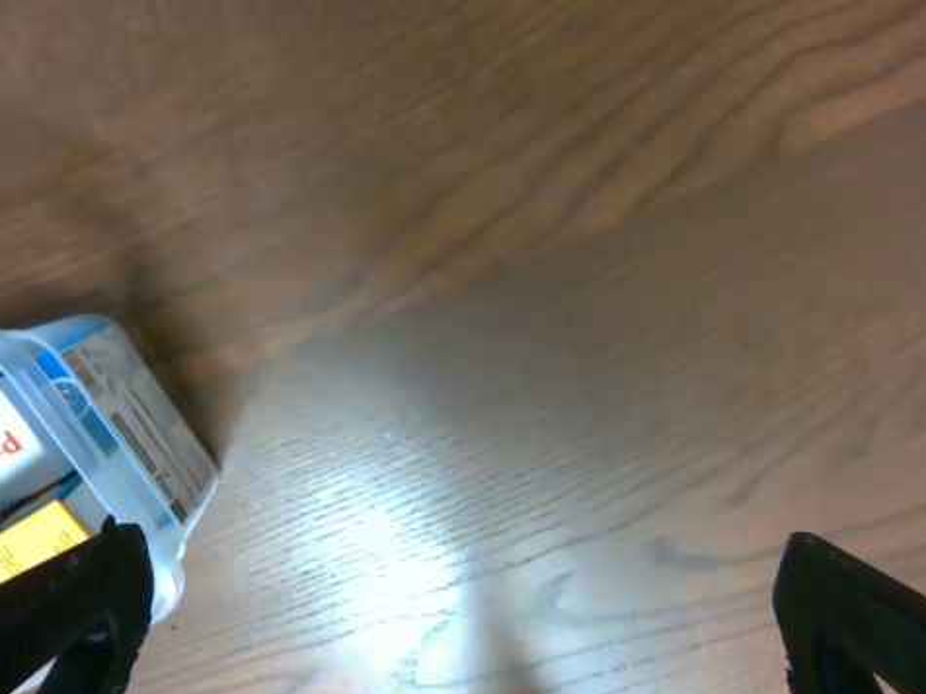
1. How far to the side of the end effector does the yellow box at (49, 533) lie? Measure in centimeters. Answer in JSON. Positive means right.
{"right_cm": -16.4}
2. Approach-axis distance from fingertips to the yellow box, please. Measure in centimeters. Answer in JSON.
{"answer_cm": 12.2}
